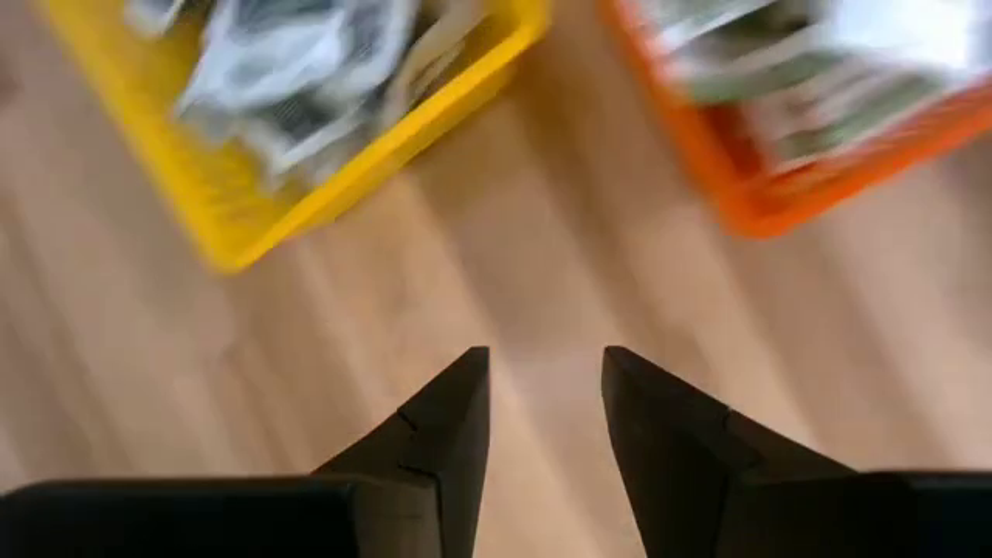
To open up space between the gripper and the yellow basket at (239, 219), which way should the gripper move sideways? right
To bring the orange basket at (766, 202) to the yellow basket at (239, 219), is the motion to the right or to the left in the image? left
